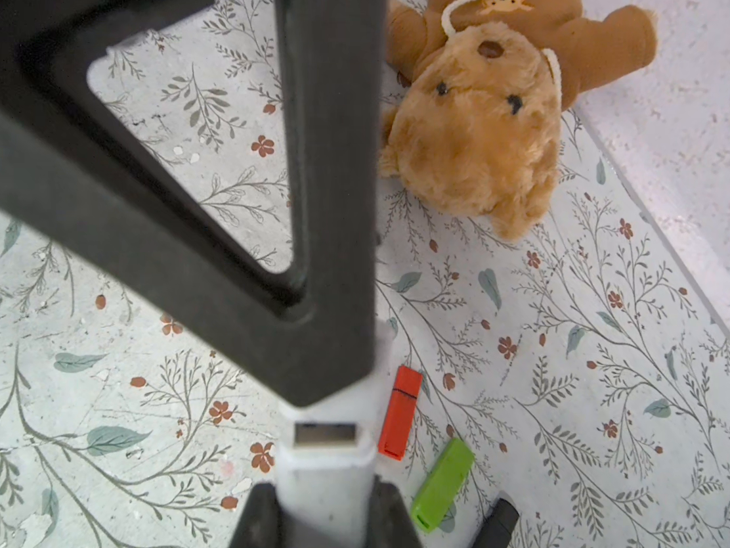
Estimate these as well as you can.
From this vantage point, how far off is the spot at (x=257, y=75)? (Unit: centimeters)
Around 33.0 centimeters
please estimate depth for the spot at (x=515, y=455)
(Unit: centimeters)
Around 33.8 centimeters
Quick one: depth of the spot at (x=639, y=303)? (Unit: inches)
Around 17.2 inches
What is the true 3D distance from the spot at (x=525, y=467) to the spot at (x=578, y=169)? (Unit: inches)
Around 10.7 inches
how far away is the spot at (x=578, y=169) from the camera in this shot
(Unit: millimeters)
Around 453 millimeters
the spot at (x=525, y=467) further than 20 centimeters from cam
Yes
